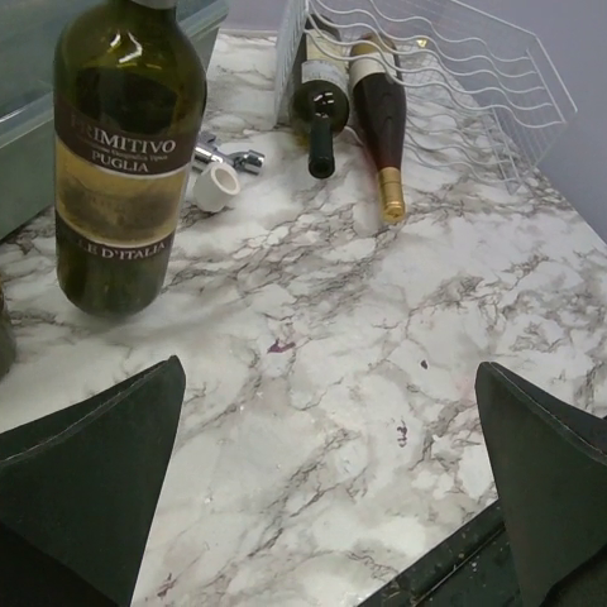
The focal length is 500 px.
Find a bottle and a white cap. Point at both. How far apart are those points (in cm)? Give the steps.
Bottle: at (129, 87), depth ≈ 23.4 cm
White cap: at (216, 186), depth ≈ 45.7 cm
Difference across the image ≈ 2.1 cm
Depth difference = 45.7 - 23.4 = 22.3 cm
Total distance = √(difference across the image² + depth difference²) = √(2.1² + 22.3²) = 22.4 cm
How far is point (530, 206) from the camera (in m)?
0.750
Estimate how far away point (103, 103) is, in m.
0.236
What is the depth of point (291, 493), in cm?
37.8
